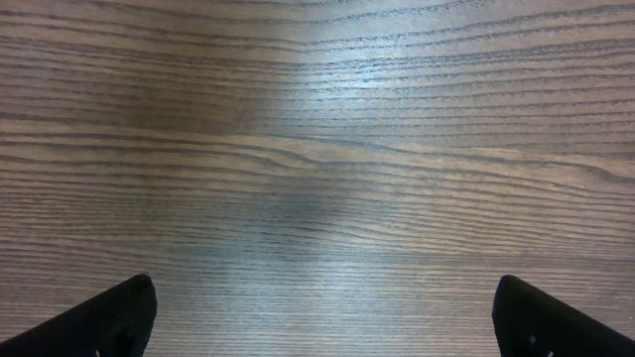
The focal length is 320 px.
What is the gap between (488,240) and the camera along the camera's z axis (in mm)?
221

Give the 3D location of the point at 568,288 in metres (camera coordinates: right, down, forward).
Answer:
(0.188, 0.082, 0.241)

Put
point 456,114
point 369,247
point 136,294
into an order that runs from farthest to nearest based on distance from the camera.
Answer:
point 369,247 > point 456,114 > point 136,294

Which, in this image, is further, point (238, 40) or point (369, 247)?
point (369, 247)

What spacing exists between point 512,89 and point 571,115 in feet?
0.147

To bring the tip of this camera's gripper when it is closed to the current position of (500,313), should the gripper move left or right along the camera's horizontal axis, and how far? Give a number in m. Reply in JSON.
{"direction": "right", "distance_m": 0.048}

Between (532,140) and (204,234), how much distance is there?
0.214 m

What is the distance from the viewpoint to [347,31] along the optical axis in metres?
0.172

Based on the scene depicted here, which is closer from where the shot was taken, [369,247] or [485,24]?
[485,24]

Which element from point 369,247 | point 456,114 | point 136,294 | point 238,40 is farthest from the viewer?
point 369,247

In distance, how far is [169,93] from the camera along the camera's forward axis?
0.173m

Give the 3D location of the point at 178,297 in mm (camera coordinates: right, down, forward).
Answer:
(-93, 78, 211)

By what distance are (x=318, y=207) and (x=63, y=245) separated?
15.7cm

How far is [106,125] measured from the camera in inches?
6.87

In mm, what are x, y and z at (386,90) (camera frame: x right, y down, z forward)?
(38, -51, 184)

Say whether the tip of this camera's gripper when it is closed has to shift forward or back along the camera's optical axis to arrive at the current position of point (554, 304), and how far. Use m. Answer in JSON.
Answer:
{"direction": "back", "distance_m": 0.022}

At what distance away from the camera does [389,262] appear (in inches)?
8.61

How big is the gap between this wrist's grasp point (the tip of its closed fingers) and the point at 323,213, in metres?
0.108

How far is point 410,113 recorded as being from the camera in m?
0.189

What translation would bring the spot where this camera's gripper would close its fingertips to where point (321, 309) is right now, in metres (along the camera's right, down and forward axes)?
(0.003, 0.058, 0.130)

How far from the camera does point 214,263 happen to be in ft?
0.677

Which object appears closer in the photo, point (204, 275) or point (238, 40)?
point (238, 40)

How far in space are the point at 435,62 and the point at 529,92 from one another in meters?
0.063

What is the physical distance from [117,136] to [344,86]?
129 mm

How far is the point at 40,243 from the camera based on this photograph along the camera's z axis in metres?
0.191

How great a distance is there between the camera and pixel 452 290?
23.1 centimetres

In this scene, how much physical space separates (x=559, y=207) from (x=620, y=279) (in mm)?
90
